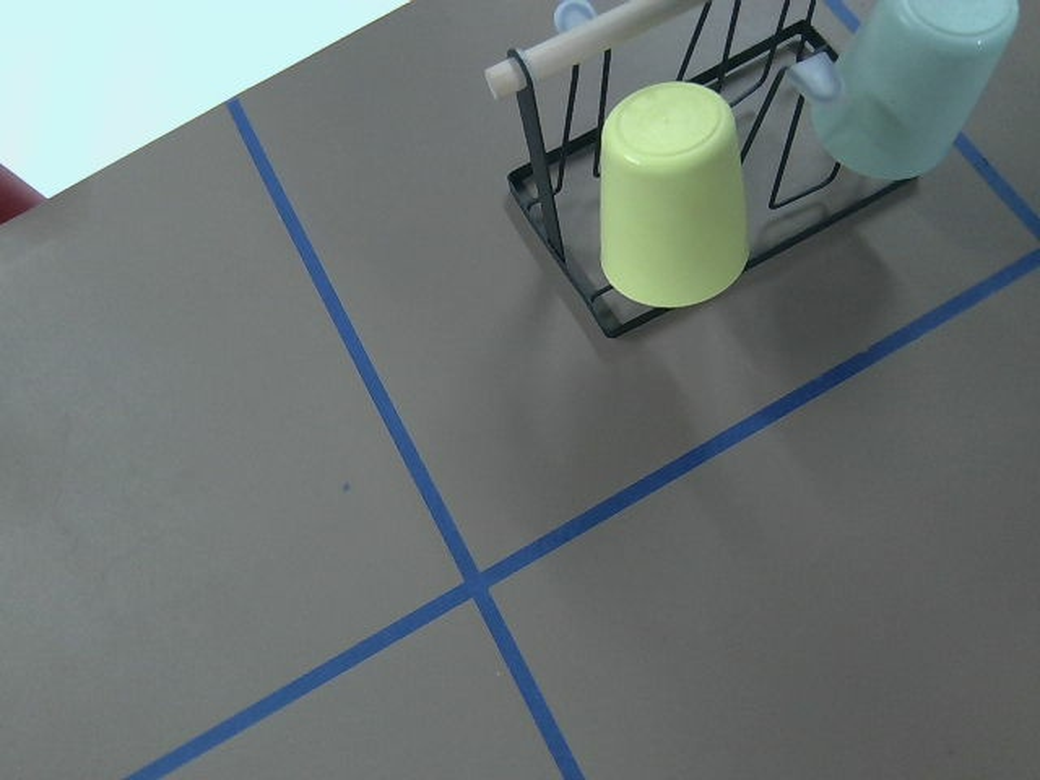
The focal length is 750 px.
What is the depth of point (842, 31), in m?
0.516
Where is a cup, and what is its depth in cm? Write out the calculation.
Location: (673, 210)
Opposite edges: (675, 82), (675, 306)
Size in the image = 306 - 82 = 224 px
Real size ≈ 10.5 cm
Depth = focal length · real size / size in the image = 750 · 10.5 / 224 = 35.2 cm
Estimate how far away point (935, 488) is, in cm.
42.7
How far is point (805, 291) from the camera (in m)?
0.467
